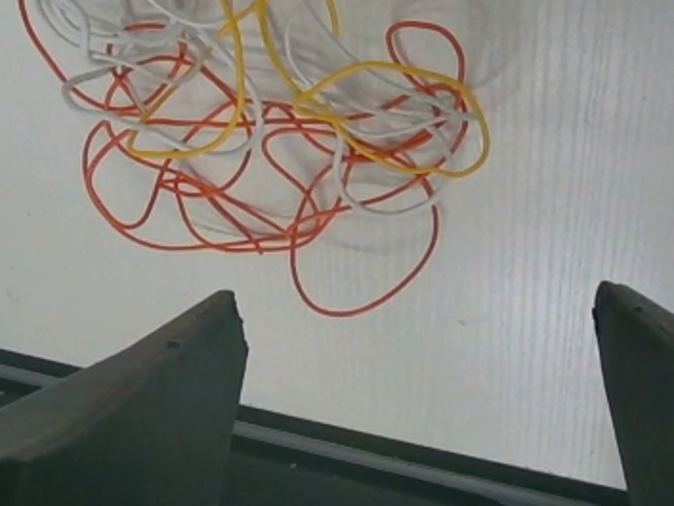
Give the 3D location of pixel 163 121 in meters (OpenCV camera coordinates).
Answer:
(-0.069, -0.053, 0.305)

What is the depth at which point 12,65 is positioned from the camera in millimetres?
319

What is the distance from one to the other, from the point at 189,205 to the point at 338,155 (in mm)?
84

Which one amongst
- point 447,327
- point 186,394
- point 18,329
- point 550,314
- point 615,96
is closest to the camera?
point 186,394

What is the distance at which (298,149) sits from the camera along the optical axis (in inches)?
11.31

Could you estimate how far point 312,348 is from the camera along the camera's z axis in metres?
0.352

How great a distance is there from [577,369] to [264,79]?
0.170 meters

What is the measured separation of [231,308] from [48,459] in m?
0.067

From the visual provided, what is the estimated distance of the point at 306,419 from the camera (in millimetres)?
386

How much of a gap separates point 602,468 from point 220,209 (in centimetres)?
20.5

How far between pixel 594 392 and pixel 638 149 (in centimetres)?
11.5

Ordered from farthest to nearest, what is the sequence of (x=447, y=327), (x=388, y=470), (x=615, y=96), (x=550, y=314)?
1. (x=388, y=470)
2. (x=447, y=327)
3. (x=550, y=314)
4. (x=615, y=96)

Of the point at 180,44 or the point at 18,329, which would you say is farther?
the point at 18,329

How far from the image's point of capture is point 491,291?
29.4 cm

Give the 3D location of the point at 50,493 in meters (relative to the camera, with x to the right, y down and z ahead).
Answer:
(-0.028, 0.023, 0.077)

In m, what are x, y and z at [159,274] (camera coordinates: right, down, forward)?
(-0.082, 0.009, 0.361)

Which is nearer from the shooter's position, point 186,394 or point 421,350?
point 186,394

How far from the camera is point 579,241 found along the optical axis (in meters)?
0.265

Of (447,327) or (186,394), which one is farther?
(447,327)

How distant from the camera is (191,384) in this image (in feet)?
0.391

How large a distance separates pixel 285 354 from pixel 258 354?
1.5 centimetres

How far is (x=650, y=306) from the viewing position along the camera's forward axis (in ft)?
0.400

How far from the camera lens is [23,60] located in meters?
0.315
